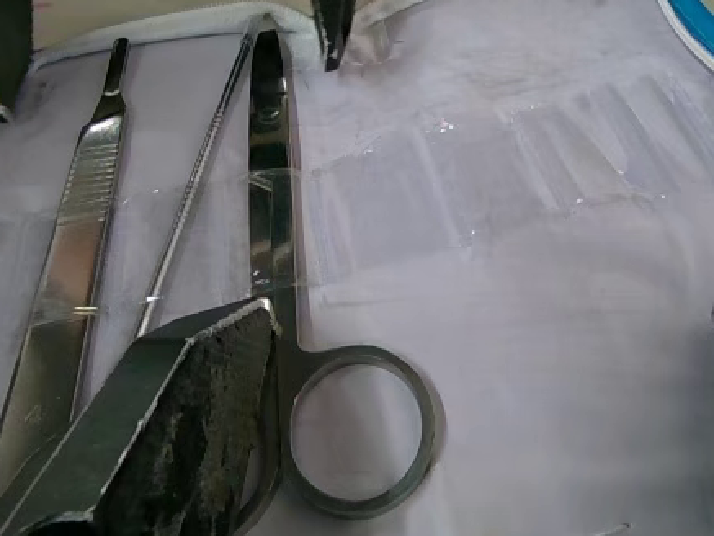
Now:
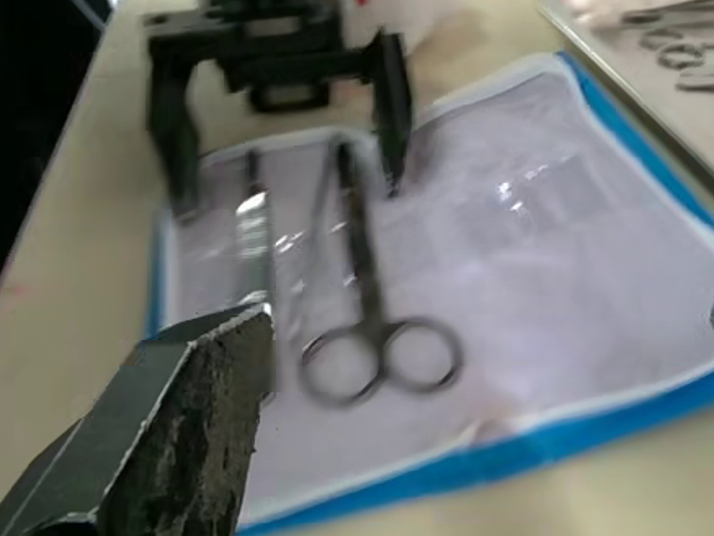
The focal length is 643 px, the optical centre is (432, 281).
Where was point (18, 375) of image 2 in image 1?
out of view
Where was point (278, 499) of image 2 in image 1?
out of view
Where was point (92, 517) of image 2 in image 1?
on the gripper
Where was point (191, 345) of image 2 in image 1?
on the gripper
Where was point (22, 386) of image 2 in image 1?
out of view
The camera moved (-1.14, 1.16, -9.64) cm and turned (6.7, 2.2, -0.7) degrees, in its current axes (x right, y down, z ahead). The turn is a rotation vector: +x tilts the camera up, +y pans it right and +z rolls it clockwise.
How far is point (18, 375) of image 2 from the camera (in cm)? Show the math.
In image 1: out of view, so can't triangulate
Depth by eye ≈ 19.0 cm
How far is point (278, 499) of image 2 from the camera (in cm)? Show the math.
In image 1: out of view, so can't triangulate
Depth by eye ≈ 15.3 cm
